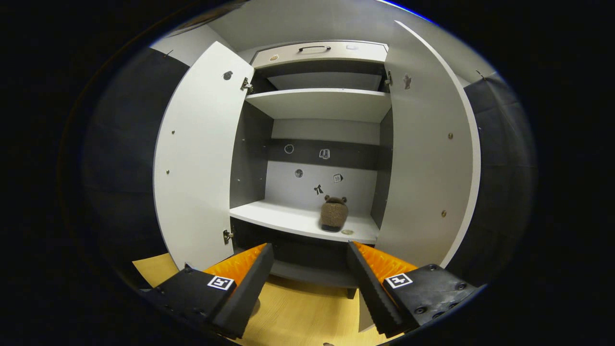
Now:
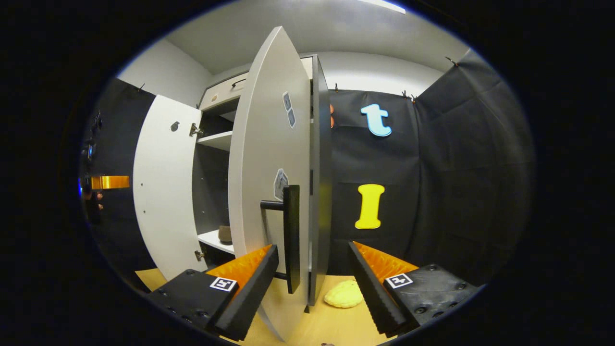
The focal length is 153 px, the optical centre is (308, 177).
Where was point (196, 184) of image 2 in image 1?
[237, 146]
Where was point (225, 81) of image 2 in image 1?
[287, 45]
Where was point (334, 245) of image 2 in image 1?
hidden
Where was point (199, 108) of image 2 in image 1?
[251, 65]
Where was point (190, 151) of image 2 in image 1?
[238, 105]
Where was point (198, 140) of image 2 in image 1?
[247, 96]
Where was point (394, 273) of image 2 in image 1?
on the gripper
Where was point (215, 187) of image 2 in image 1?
[255, 153]
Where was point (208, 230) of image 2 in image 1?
[240, 205]
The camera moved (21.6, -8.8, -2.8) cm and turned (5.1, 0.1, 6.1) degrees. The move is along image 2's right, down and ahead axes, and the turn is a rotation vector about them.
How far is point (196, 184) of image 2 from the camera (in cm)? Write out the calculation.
Match in image 1: (237, 146)
Lens distortion: too large to triangulate
Depth ≈ 51.5 cm
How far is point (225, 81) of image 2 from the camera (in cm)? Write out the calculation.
Match in image 1: (287, 45)
Lens distortion: too large to triangulate
Depth ≈ 48.7 cm
